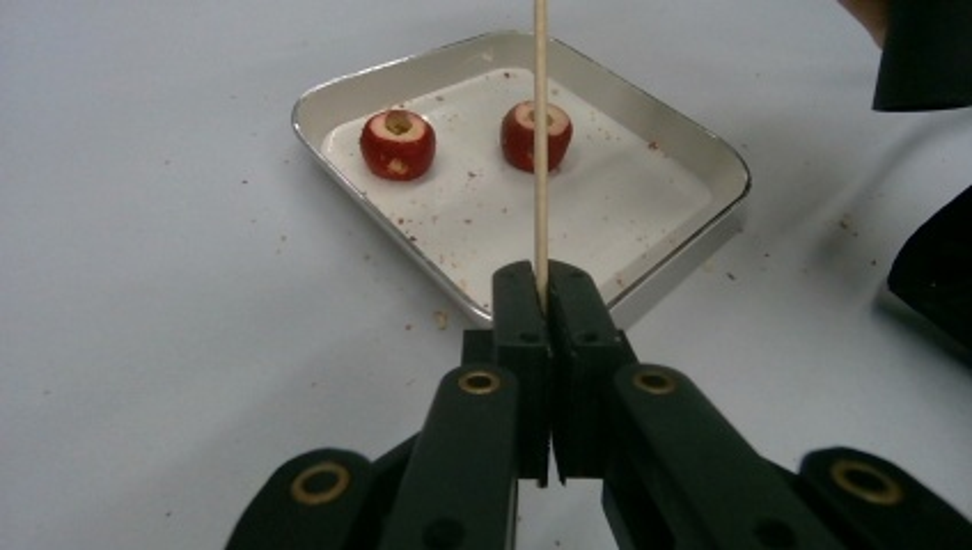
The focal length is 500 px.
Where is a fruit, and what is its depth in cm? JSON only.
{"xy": [395, 140], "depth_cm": 18.6}
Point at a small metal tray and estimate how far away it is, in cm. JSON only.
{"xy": [649, 182], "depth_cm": 22.0}
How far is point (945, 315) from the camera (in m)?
0.176
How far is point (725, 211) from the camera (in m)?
0.188
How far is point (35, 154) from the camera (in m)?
0.187
